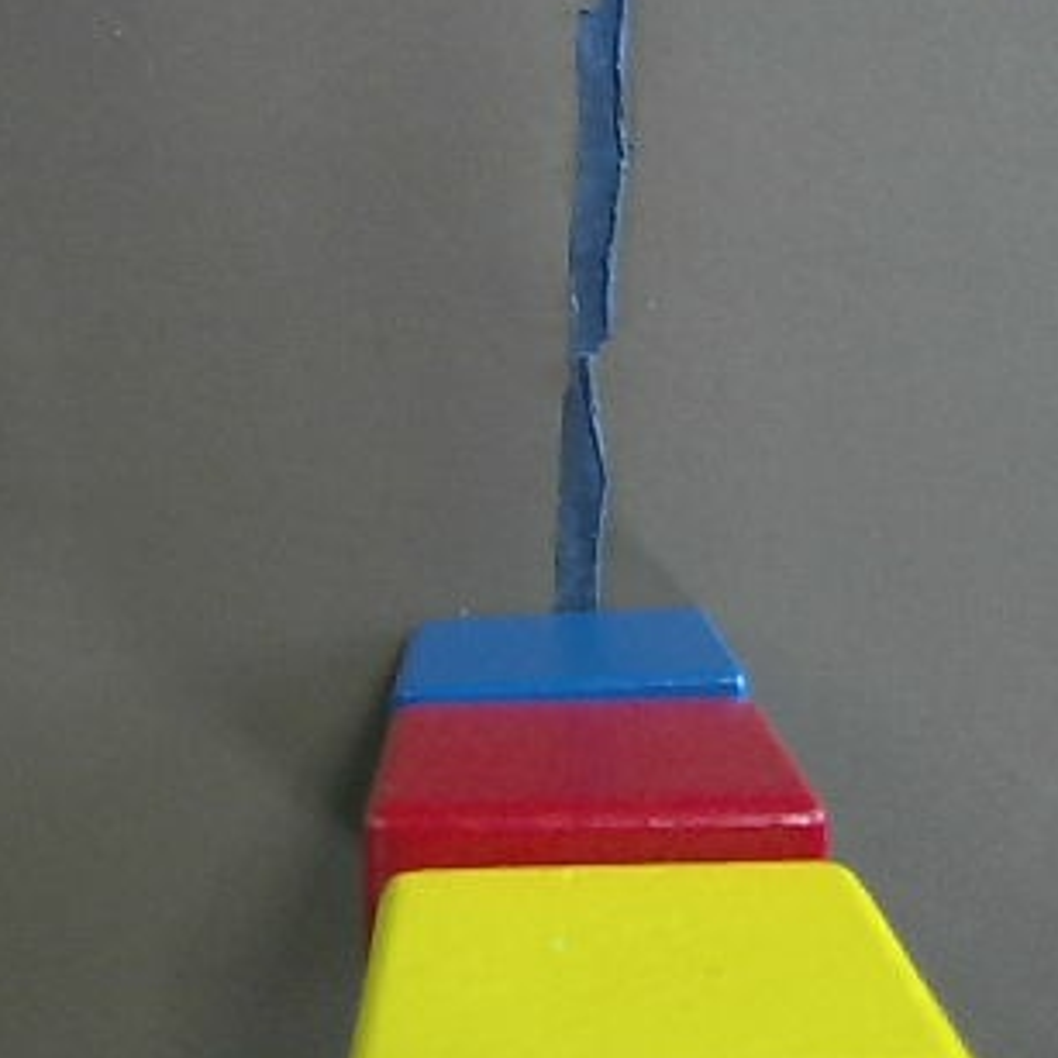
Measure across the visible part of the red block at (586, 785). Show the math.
Actual span ≈ 5.1 cm
Opposite edges: (369, 815), (789, 758)
Span in pixels = sqrt((789 - 369)^2 + (815 - 758)^2) = 424 px
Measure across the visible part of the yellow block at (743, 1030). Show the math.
Actual span ≈ 5.0 cm
Opposite edges: (360, 1030), (952, 1030)
Span in pixels = 952 - 360 = 592 px
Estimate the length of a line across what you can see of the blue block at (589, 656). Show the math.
Actual span ≈ 4.8 cm
Opposite edges: (404, 660), (727, 654)
Span in pixels = sqrt((727 - 404)^2 + (660 - 654)^2) = 323 px
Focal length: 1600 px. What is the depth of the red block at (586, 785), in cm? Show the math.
Depth = focal length * actual span / span in pixels = 1600 * 5.1 / 424 = 19.2 cm
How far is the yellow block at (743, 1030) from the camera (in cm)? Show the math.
Depth = focal length * actual span / span in pixels = 1600 * 5.0 / 592 = 13.5 cm
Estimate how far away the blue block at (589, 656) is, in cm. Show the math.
Depth = focal length * actual span / span in pixels = 1600 * 4.8 / 323 = 23.8 cm
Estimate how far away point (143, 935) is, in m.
0.27
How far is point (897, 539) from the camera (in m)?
0.27
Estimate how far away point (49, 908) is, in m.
0.27
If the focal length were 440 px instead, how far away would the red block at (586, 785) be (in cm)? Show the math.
Depth = focal length * actual span / span in pixels = 440 * 5.1 / 424 = 5.3 cm
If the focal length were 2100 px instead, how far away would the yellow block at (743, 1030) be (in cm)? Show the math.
Depth = focal length * actual span / span in pixels = 2100 * 5.0 / 592 = 17.7 cm
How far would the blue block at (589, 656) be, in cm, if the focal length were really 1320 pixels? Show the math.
Depth = focal length * actual span / span in pixels = 1320 * 4.8 / 323 = 19.6 cm
